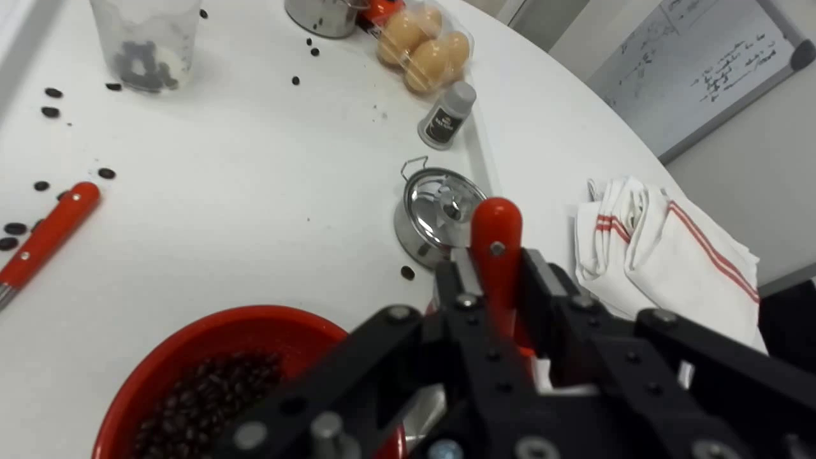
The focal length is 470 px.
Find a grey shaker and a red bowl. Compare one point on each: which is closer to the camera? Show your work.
Grey shaker: at (448, 115), depth ≈ 49.0 cm
Red bowl: at (267, 332), depth ≈ 29.6 cm
Depths: 29.6 < 49.0
Closer to the camera: red bowl
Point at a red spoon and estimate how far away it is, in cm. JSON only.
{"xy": [497, 235], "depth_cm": 16.2}
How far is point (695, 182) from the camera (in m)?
1.150
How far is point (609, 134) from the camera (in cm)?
72.3
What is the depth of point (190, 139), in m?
0.395
